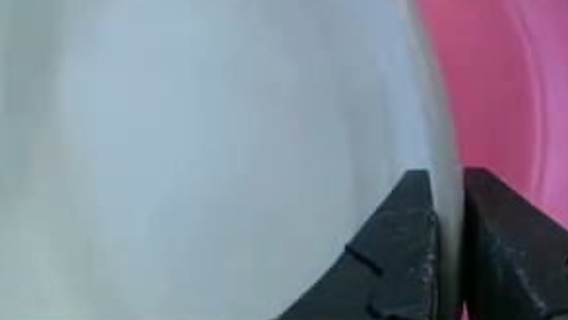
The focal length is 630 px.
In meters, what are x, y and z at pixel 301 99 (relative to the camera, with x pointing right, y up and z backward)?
(0.004, 0.012, -0.130)

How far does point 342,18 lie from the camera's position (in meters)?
0.11

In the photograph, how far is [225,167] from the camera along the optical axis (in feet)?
0.49

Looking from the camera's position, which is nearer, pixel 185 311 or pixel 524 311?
pixel 524 311

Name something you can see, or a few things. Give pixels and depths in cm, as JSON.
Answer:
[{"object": "magenta plate", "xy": [532, 70], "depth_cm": 16.8}]

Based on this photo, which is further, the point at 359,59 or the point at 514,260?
the point at 359,59

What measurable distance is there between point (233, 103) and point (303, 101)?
0.02m

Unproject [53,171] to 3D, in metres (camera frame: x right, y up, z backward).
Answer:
(-0.065, -0.003, -0.194)

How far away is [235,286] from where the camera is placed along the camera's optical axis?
0.507 ft

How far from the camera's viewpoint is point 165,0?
0.15 m

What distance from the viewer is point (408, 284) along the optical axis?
0.07 metres

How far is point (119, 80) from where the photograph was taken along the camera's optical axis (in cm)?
17.0

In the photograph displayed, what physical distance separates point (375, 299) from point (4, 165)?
0.555 ft

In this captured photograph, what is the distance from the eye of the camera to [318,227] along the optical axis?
0.13m

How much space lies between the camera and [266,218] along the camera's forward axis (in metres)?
0.14

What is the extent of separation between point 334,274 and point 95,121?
0.409 feet

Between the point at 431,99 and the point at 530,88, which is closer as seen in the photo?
the point at 431,99

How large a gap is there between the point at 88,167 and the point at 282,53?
78mm
